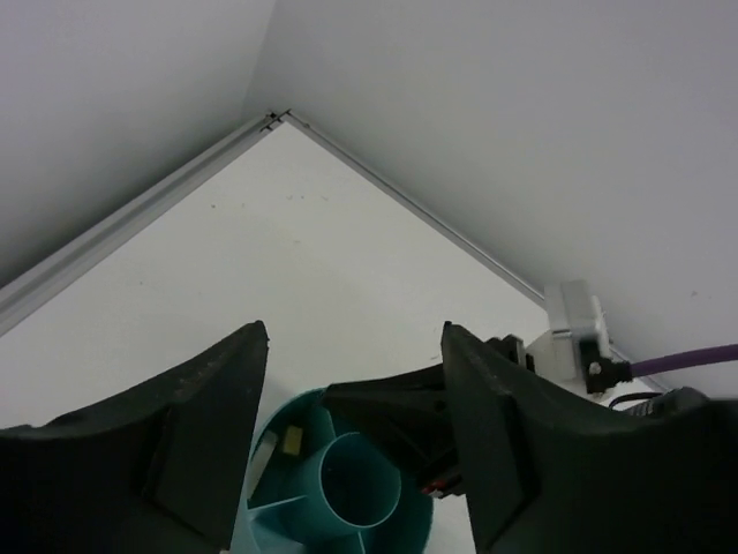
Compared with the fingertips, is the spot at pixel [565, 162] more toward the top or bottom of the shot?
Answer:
Top.
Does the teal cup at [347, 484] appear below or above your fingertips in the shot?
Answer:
Below.
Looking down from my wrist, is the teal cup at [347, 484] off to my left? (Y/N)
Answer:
Y.
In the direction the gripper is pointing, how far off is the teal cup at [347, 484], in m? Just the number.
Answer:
0.026
